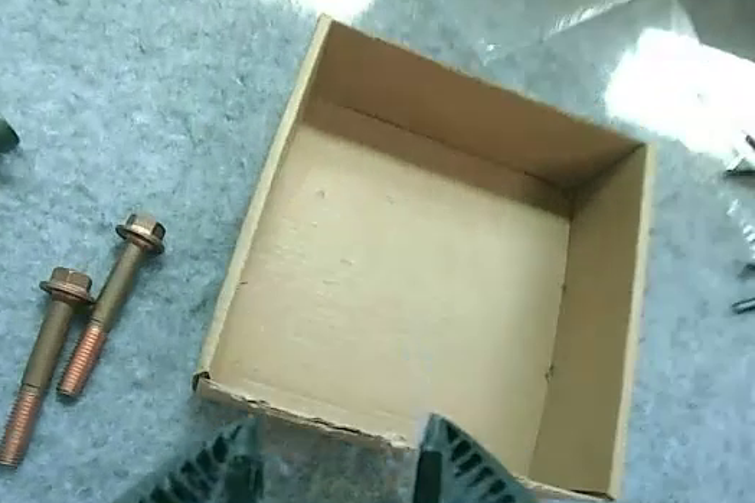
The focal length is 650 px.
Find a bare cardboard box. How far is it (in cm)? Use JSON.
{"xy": [438, 286], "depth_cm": 28.4}
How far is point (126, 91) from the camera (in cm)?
27.7
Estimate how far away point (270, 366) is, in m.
0.26
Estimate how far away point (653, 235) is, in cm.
31.8
